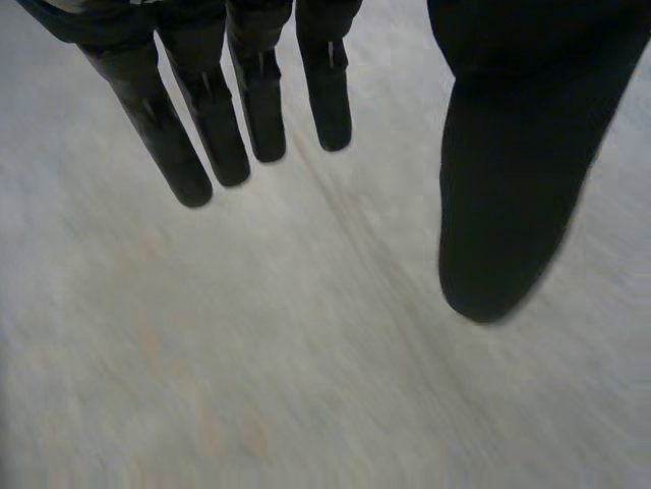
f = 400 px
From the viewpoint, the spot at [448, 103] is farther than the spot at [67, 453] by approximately 0.221 metres.
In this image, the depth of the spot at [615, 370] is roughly 0.544 metres.
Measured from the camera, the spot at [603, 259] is 0.611 metres away.
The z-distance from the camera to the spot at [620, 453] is 0.504 metres.
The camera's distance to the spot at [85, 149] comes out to 0.726 metres.
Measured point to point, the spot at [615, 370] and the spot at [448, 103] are 0.512 metres apart.
